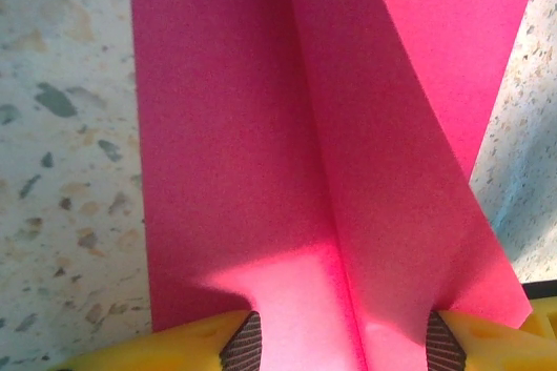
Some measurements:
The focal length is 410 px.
Prompt: vertical offset of the paper at (315, 138) from the tool axis in the gripper's frame? [cm] Roughly is fine. Say it as you would aloud.
Response: four centimetres up

Prompt: How far forward is the paper at (315, 138), measured from the fingertips along where the gripper points? [cm] Roughly is fine. Say it as you would aloud.
Response: one centimetre

